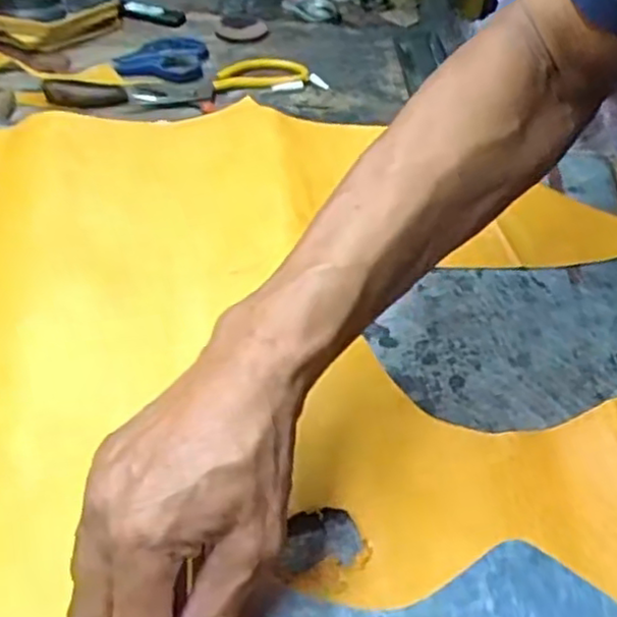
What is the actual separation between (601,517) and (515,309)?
14.8 centimetres

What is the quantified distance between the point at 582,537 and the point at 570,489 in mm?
26

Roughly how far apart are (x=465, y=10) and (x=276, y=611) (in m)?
1.349

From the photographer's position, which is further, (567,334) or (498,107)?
(567,334)

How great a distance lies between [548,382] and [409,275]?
0.486 feet

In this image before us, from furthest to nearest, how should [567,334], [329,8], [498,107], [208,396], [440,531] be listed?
[329,8] > [567,334] > [440,531] > [498,107] > [208,396]

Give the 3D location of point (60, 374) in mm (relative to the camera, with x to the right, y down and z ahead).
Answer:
(-150, 39, 445)

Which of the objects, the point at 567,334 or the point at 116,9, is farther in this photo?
the point at 116,9

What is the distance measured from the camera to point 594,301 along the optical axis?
46.9 centimetres

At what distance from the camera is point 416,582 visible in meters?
0.354

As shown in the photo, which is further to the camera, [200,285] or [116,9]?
[116,9]

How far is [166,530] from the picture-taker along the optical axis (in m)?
0.272

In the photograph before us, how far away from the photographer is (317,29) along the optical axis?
0.807 metres

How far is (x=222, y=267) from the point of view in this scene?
49.6 centimetres

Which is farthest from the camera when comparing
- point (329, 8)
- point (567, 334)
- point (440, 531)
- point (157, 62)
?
point (329, 8)

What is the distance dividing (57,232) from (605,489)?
1.263 feet

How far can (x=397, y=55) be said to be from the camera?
747 millimetres

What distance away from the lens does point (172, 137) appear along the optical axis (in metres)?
0.572

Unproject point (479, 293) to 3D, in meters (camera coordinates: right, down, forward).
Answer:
(0.117, -0.010, 0.480)

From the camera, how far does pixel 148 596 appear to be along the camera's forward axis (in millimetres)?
276

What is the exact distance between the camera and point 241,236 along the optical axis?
1.687 ft

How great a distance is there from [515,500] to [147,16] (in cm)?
64.8

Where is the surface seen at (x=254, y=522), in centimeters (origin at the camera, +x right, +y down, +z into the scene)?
(-2.1, 8.4, 28.6)
